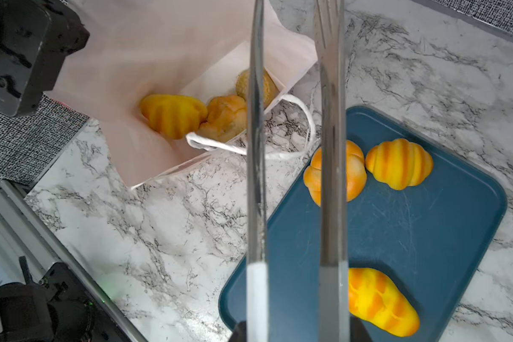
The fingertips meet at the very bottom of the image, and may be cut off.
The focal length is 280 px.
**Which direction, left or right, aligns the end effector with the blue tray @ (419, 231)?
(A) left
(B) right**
(B) right

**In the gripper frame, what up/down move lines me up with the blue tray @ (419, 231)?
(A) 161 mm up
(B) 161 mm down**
(B) 161 mm down

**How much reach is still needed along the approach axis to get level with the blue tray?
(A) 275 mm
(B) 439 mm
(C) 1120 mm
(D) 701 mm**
(A) 275 mm

